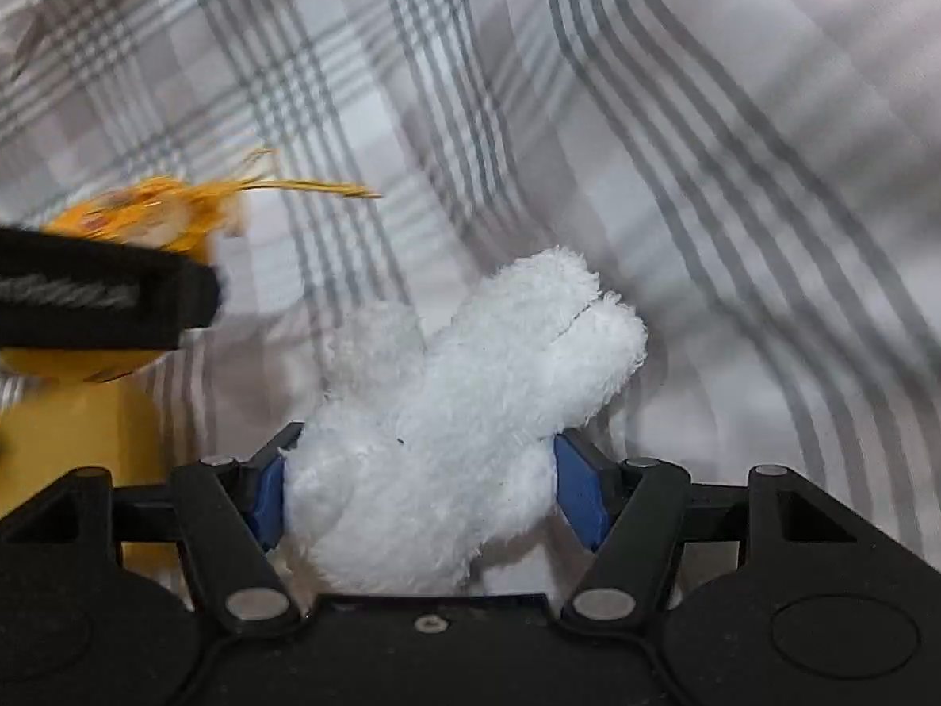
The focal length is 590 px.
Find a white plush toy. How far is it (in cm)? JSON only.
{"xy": [421, 460], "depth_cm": 11.5}
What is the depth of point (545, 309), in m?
0.137
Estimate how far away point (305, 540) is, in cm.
10.7
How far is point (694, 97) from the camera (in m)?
0.128
